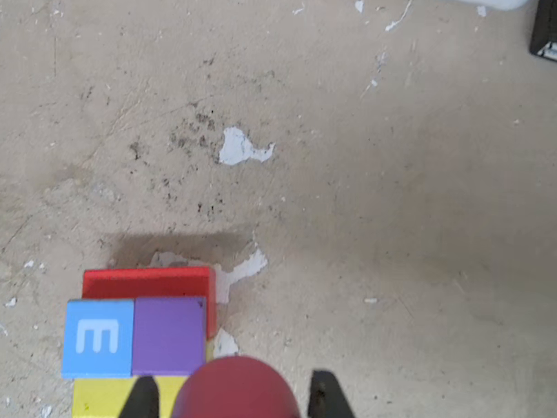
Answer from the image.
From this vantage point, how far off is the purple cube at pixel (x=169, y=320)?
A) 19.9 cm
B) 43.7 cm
A

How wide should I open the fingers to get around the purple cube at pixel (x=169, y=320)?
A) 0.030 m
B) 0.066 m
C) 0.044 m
A

